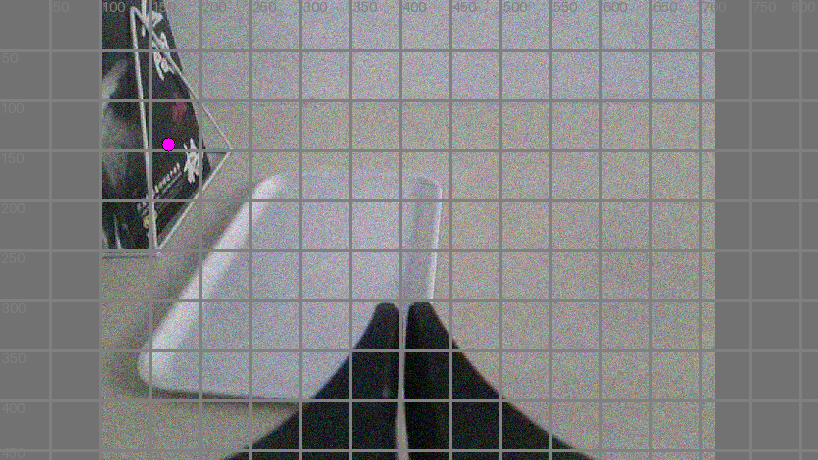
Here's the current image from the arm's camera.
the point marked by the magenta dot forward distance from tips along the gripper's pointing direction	353 mm
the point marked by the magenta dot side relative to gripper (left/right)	left
